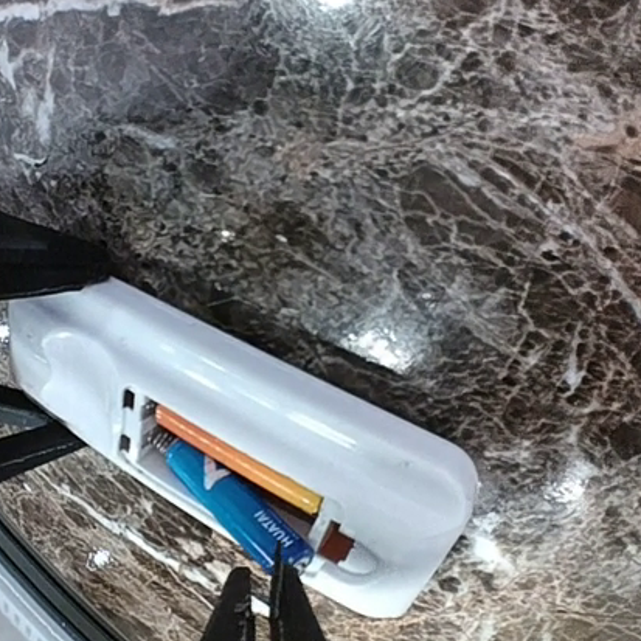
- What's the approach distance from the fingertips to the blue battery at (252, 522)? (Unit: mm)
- 16 millimeters.
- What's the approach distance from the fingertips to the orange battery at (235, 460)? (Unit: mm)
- 24 millimeters.
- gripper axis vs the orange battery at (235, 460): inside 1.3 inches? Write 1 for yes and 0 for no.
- 1
